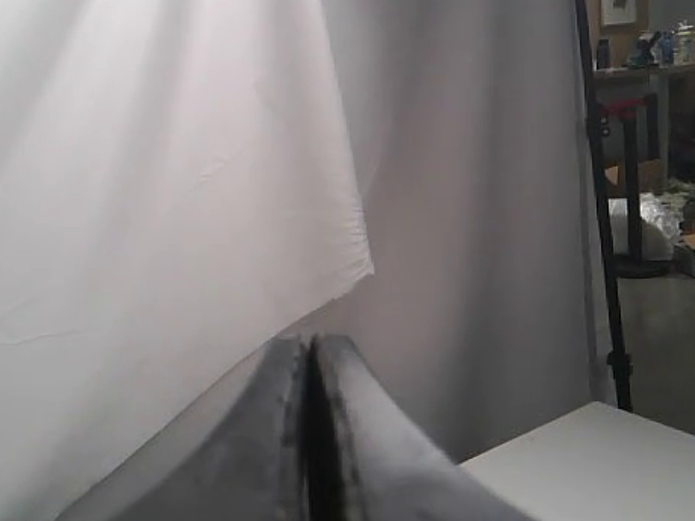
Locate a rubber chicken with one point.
not in frame
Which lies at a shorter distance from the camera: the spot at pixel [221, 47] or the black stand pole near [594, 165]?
spot at pixel [221, 47]
